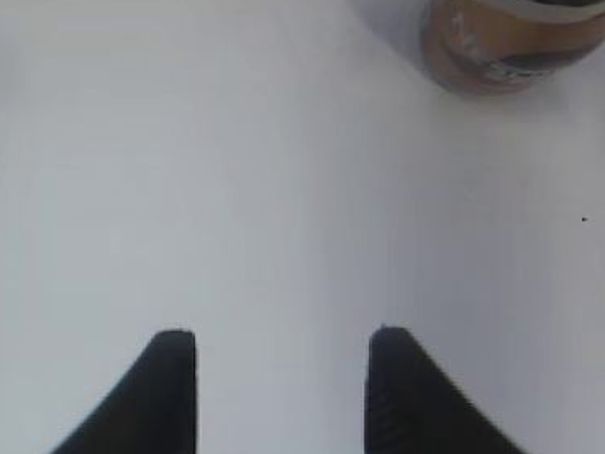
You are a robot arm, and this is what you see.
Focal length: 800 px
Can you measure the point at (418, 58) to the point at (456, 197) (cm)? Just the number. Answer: 6
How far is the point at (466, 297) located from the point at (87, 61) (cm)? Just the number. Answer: 20
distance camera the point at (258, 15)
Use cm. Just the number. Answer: 35
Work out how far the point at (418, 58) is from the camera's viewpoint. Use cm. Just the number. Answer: 36
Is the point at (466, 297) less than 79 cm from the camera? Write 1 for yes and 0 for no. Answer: 1
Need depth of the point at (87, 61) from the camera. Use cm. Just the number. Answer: 35
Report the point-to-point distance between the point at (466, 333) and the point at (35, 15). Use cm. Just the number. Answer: 23
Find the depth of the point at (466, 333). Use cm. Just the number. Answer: 36
